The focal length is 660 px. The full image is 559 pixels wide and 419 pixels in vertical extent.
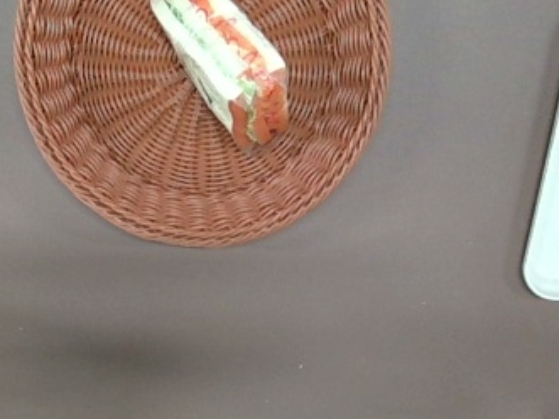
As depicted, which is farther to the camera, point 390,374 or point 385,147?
point 390,374

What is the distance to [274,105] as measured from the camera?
1.649 feet

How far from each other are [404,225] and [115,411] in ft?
1.094

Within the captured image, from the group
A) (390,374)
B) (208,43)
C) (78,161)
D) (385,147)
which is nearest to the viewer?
(208,43)

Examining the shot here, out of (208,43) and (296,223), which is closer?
(208,43)

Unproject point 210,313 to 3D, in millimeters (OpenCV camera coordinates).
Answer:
(-66, 99, 617)

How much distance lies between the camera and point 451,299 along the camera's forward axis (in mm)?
640

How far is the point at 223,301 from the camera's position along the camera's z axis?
0.616m

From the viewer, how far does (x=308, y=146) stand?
57.9 centimetres

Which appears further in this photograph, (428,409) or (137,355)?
(428,409)

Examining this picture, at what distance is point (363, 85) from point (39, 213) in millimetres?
303

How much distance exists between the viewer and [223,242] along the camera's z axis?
21.70 inches

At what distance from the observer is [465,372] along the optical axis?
0.657 meters

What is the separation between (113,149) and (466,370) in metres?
0.402

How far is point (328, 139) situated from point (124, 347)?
0.273 metres

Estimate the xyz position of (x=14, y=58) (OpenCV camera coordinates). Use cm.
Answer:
(-20.5, -11.6, 50.5)

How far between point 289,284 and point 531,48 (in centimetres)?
29.1

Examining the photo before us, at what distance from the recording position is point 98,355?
613 millimetres

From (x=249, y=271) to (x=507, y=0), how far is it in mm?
317

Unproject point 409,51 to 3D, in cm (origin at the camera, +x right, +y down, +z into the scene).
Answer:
(10.9, -13.2, 59.2)

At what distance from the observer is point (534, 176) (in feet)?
2.050

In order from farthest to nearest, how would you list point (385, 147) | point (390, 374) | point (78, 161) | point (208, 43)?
point (390, 374)
point (385, 147)
point (78, 161)
point (208, 43)

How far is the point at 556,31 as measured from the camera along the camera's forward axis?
60.2cm
